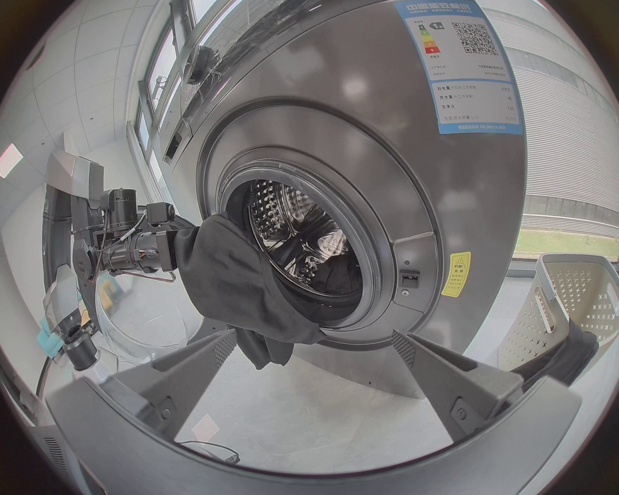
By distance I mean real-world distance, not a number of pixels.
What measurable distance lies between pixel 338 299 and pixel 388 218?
9.97 inches

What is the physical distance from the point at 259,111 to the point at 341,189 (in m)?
0.123

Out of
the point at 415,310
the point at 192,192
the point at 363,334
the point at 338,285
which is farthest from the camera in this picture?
the point at 338,285

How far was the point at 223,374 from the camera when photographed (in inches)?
21.50

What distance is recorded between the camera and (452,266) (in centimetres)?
12.3

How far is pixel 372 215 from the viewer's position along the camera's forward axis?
0.497ft

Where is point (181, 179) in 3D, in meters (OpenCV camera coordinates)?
(-0.302, -0.159, 0.314)

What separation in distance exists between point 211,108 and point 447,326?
0.408 m

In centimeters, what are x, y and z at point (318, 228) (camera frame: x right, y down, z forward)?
(2.7, -6.6, 58.0)

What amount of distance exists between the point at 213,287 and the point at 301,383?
51.2cm

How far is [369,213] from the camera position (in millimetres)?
152

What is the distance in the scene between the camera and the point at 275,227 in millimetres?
599

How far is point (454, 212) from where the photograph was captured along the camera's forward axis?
0.337 ft

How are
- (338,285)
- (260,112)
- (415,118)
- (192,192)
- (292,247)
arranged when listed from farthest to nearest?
(292,247), (338,285), (192,192), (260,112), (415,118)

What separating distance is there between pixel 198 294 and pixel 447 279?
10.85 inches

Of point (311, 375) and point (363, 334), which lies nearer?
point (363, 334)

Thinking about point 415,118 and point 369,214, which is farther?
point 369,214

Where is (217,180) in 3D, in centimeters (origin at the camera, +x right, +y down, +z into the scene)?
(-15.9, -11.4, 25.3)

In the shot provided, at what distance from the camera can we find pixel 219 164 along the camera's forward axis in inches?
8.99

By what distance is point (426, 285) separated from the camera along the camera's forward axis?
152 mm

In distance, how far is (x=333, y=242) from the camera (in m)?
0.582

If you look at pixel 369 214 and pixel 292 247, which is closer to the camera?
pixel 369 214

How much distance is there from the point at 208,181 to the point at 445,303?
400 millimetres
